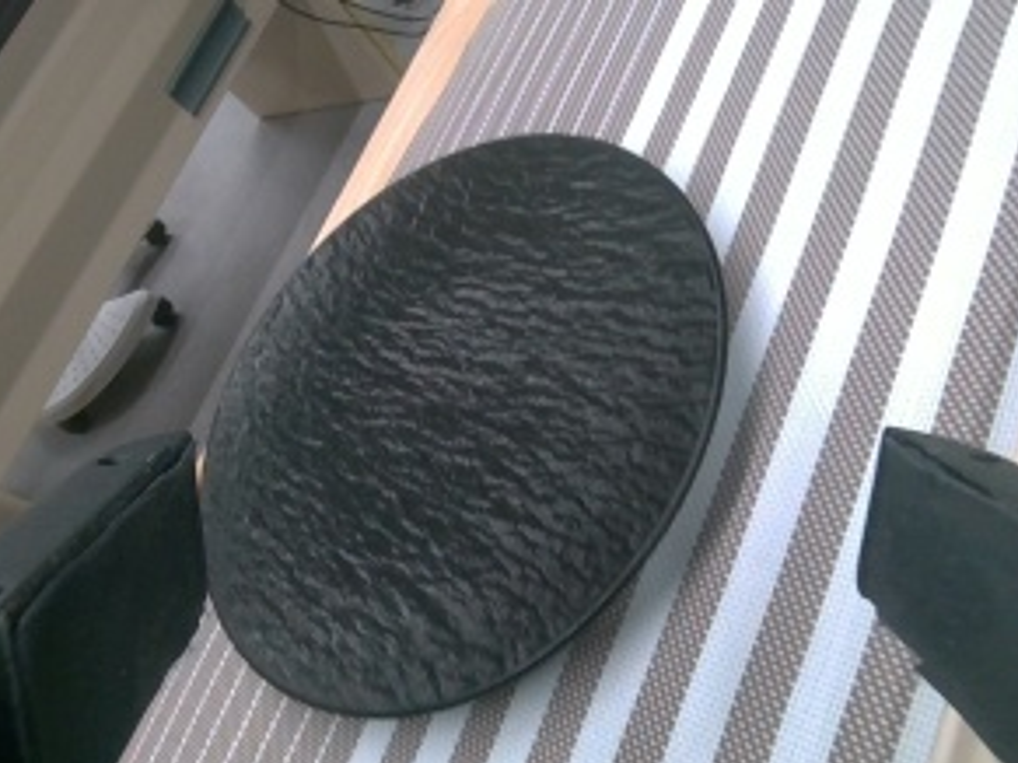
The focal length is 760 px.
Query: For this image, determine the depth of the black plate at (467,414). In centimetres, please. Write numbers in words.
Result: Twenty-six centimetres.
Query: Grasp planning: width of the black plate at (467,414), in centimetres? Write numbers in words.
Result: Twenty centimetres.
